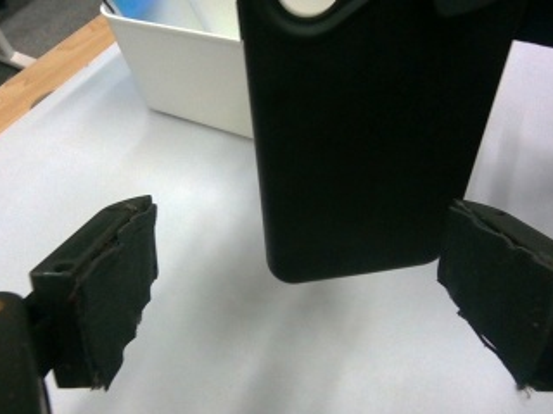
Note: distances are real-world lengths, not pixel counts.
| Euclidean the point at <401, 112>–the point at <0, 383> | 11.4 centimetres. |
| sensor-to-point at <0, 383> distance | 4.5 centimetres. |
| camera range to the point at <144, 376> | 21.2 centimetres. |
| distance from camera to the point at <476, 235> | 8.9 centimetres. |
